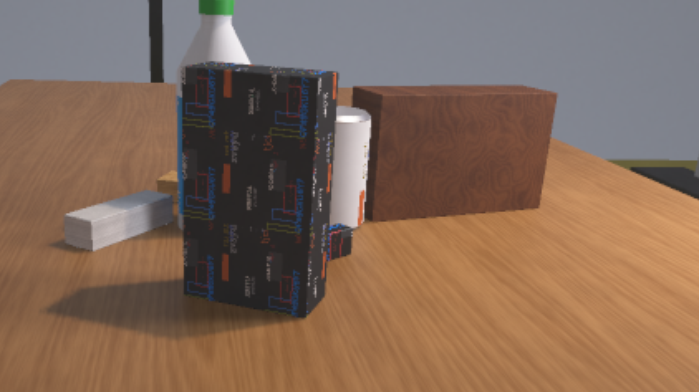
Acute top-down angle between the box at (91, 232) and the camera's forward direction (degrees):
26°
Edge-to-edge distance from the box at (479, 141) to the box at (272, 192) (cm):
20.0 centimetres
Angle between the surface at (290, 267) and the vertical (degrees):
0°
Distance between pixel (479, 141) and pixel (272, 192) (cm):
33.7 centimetres
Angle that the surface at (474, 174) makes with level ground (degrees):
90°
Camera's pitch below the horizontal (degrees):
15°
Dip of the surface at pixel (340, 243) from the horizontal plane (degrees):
90°
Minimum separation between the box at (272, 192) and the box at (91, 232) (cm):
11.2 centimetres
